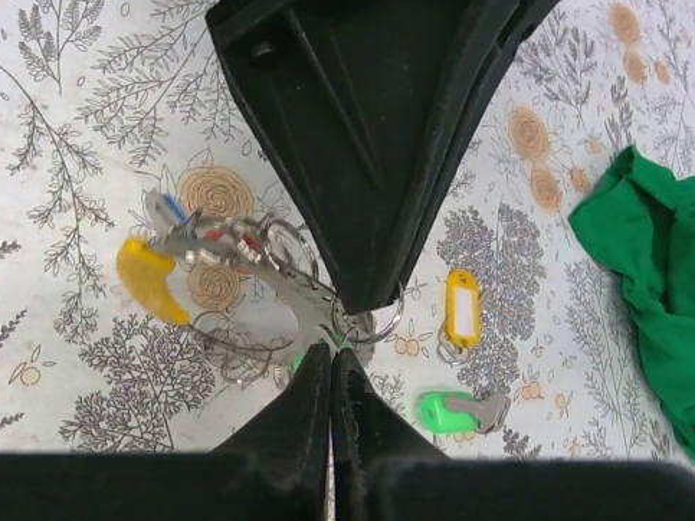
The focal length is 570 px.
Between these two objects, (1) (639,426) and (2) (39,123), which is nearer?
(2) (39,123)

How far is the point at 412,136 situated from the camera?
13.4 cm

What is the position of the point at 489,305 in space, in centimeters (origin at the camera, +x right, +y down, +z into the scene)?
(8.8, 2.9, 35.2)

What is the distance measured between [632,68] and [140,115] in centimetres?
40.8

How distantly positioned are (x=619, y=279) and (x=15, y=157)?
390 mm

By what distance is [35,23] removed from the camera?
259 millimetres

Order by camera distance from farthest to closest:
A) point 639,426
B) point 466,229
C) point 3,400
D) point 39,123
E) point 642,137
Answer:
point 642,137, point 639,426, point 466,229, point 39,123, point 3,400

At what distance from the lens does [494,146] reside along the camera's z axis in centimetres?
38.4

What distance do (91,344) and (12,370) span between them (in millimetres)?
32

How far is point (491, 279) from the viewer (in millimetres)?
357

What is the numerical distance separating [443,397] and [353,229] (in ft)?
0.623

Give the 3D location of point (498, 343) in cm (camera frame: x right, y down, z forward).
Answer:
(9.3, 5.1, 34.9)

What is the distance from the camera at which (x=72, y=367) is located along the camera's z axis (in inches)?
9.22

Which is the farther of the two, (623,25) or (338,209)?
(623,25)

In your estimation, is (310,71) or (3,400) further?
(3,400)

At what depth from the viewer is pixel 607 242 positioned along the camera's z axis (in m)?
0.404

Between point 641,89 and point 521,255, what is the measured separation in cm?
22.1

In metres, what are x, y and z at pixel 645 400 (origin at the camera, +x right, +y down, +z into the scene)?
(0.214, 0.101, 0.402)

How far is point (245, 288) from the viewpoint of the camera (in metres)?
0.279

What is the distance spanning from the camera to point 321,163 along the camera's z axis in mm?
147

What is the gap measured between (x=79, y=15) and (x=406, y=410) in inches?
10.18

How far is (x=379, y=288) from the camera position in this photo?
148 mm

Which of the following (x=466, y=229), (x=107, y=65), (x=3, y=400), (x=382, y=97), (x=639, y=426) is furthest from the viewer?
(x=639, y=426)
